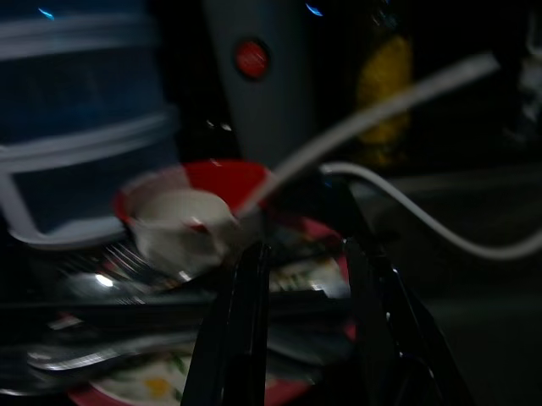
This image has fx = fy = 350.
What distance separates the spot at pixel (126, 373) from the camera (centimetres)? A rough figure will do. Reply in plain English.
The spot at pixel (126, 373) has a depth from the camera of 19 centimetres.
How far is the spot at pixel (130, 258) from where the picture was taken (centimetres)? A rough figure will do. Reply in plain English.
The spot at pixel (130, 258) lies at roughly 29 centimetres from the camera.
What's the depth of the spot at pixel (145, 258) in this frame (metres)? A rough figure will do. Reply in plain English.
The range from the camera to the spot at pixel (145, 258) is 0.24 metres.
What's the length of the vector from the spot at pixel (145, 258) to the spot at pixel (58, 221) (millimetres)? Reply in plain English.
The straight-line distance between the spot at pixel (145, 258) and the spot at pixel (58, 221) is 200 millimetres.
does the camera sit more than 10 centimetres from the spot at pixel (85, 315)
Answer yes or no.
yes
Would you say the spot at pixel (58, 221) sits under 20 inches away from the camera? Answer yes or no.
yes
